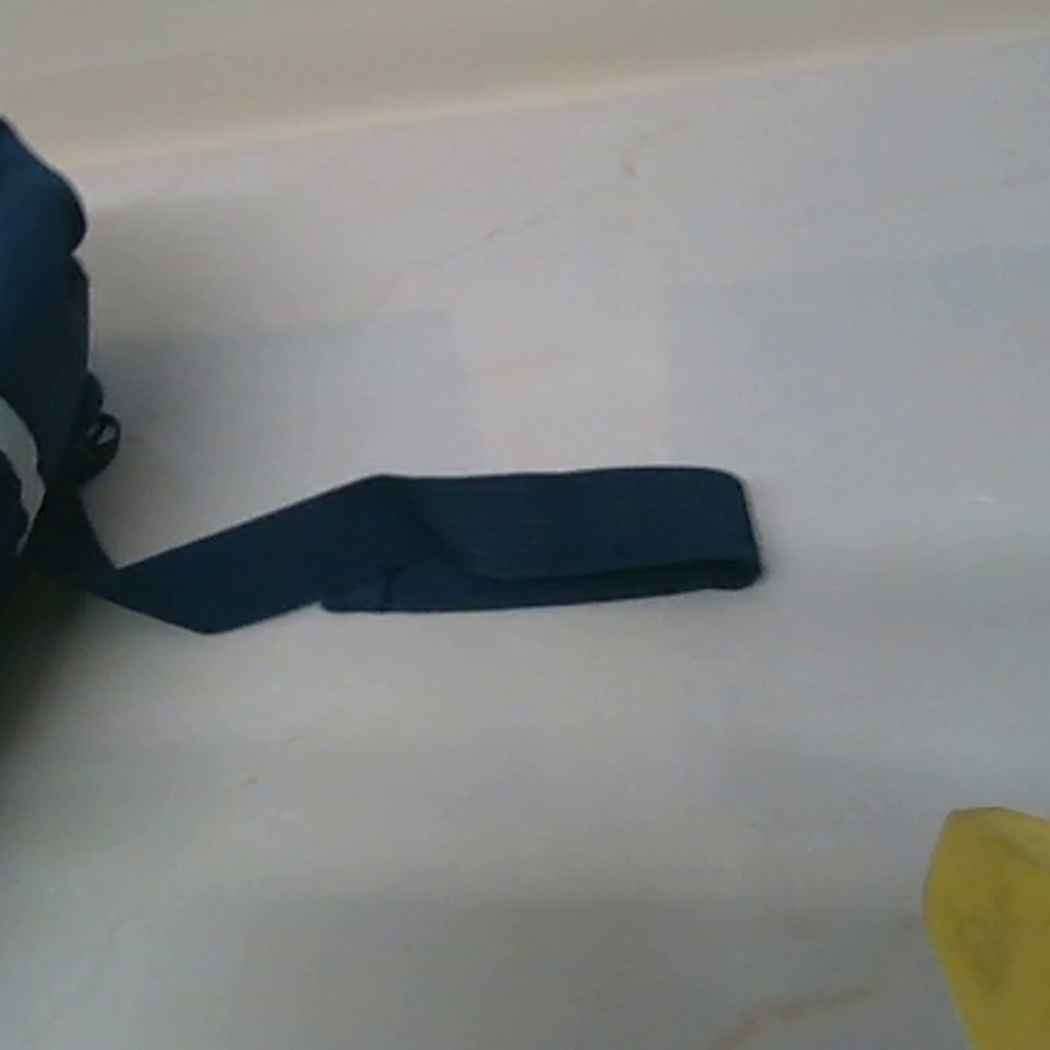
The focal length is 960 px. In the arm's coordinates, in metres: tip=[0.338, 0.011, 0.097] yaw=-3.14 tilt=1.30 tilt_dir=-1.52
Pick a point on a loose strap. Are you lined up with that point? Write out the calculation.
Loose strap: at (467, 545)
Where the gripper would land if it went straight down: below the image
Gap right in the image ≈ -0.008 m
Gap up in the image ≈ 0.117 m
Image right, in the arm's axes = (cos(yaw), sin(yaw)) = (cos(-3.14), sin(-3.14)) = (-1.000, -0.002)
Image up, in the arm's axes = (-sin(yaw), cos(yaw)) = (0.002, -1.000)
Move = gap right × image right + gap up × image up = -0.008 × (-1.000, -0.002) + 0.117 × (0.002, -1.000) = (0.008, -0.117) m
Target = tip + move = (0.338, 0.011) + (0.008, -0.117) = (0.346, -0.106) m
Length of the move = √(0.008² + (-0.117)²) = 0.117 m
Lined up (within 0.02 m)? 0.117 ≥ 0.02, so no
